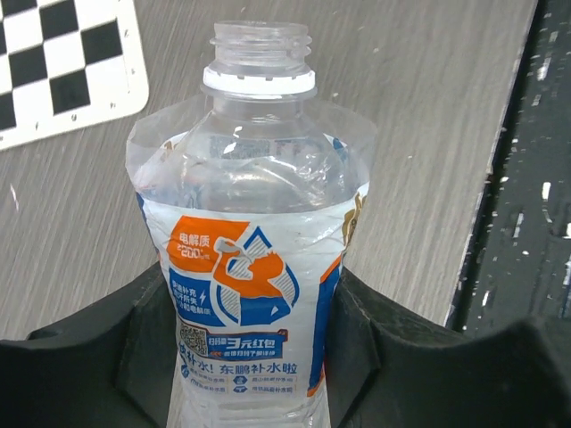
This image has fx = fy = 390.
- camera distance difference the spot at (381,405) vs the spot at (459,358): 2.7 centimeters
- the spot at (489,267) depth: 29.4 centimeters
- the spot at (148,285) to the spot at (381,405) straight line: 6.7 centimeters
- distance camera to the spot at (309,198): 9.3 centimeters
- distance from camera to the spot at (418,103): 31.3 centimeters
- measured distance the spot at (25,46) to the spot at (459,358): 43.2 centimeters
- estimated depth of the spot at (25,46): 34.1 centimeters
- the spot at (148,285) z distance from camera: 10.5 centimeters
